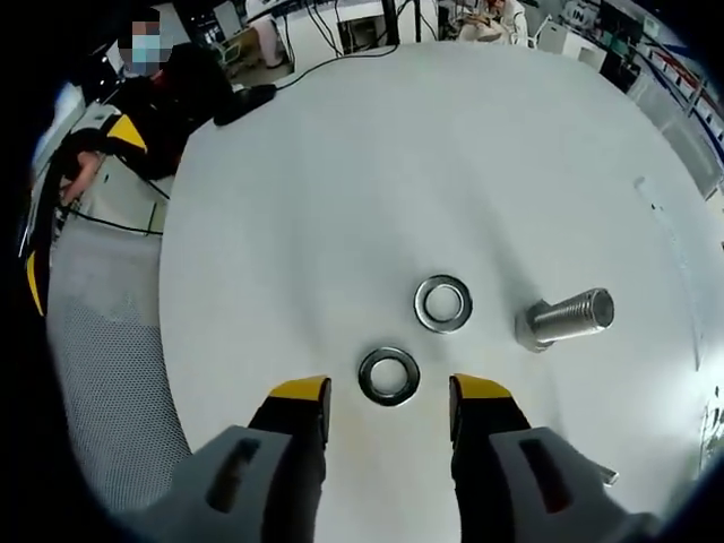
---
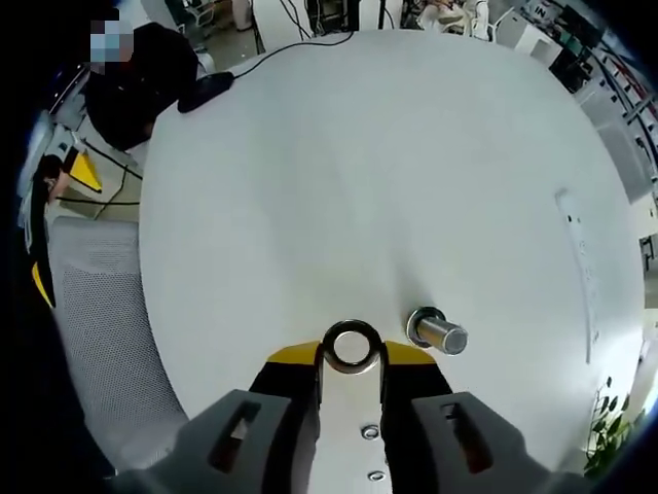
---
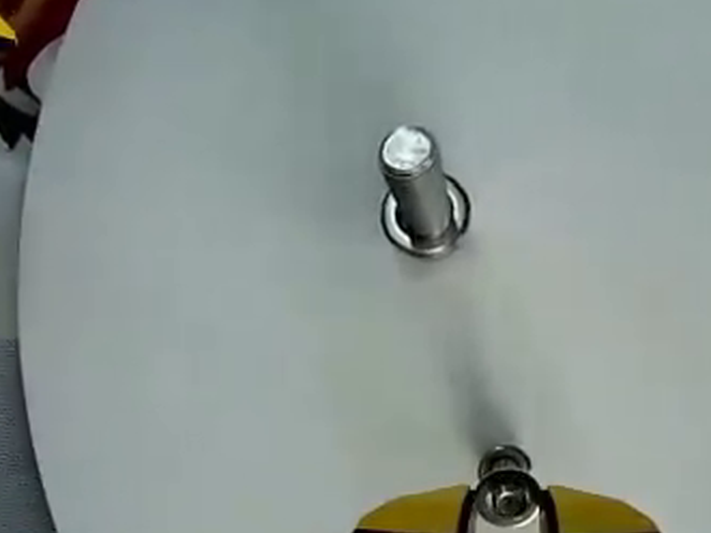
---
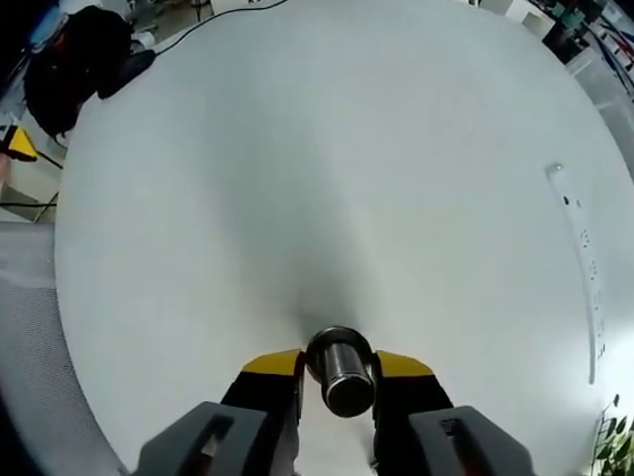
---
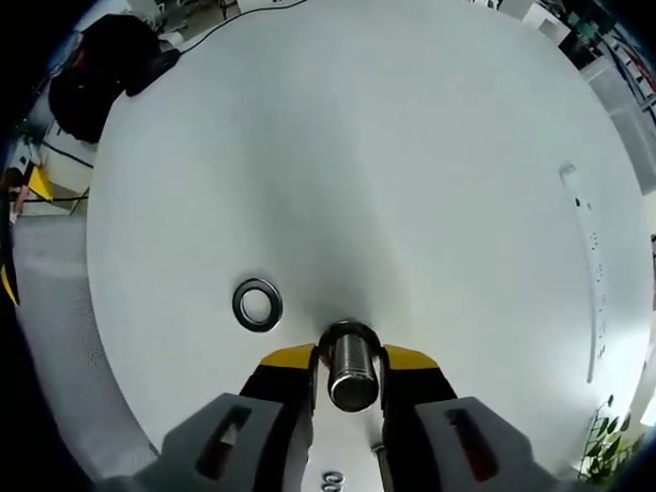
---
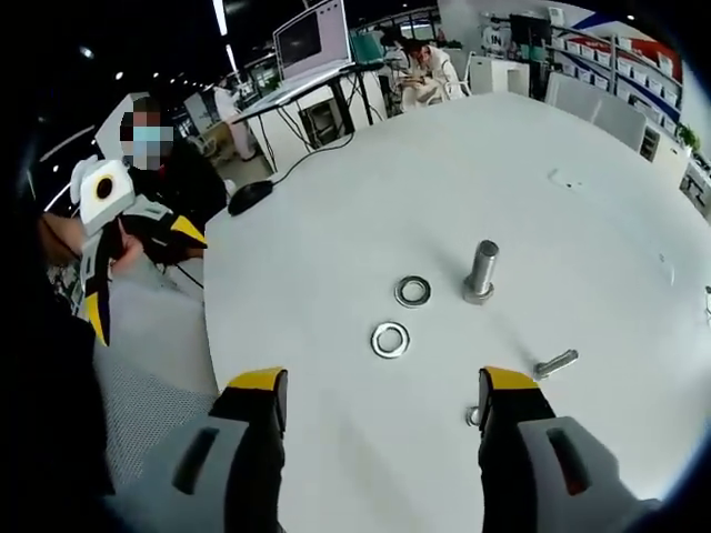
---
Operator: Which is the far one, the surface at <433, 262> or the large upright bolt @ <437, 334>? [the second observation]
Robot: surface at <433, 262>
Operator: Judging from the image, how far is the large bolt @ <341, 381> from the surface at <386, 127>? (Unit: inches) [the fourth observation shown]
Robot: 6.9
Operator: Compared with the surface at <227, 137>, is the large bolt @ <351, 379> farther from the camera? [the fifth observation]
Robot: nope
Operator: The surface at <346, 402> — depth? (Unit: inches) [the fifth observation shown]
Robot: 2.7
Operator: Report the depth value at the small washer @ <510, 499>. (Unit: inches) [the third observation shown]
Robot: 4.5
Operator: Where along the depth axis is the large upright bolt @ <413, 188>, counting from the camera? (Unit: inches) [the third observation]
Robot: 5.5
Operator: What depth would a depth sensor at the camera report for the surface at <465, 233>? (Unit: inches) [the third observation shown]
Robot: 7.5
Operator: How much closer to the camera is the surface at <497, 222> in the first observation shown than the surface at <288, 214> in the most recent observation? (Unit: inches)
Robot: 8.3
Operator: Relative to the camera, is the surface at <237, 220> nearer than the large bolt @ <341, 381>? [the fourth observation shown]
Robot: nope
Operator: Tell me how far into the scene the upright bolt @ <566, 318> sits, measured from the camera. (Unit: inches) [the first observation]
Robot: 3.2
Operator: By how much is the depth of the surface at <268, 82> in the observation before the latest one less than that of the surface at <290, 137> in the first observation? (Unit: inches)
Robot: 1.9
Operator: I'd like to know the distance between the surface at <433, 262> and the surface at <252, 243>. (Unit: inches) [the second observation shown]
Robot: 6.6
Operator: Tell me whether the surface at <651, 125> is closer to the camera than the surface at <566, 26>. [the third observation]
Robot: yep
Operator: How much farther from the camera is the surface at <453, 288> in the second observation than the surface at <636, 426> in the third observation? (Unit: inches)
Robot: 1.3
